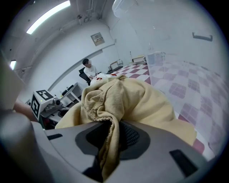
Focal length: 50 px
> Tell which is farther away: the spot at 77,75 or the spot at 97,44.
the spot at 77,75
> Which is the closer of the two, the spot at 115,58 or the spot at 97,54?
the spot at 97,54
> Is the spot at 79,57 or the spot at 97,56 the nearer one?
the spot at 79,57
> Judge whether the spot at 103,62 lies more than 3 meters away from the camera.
no
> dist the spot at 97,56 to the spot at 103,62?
about 0.40 meters
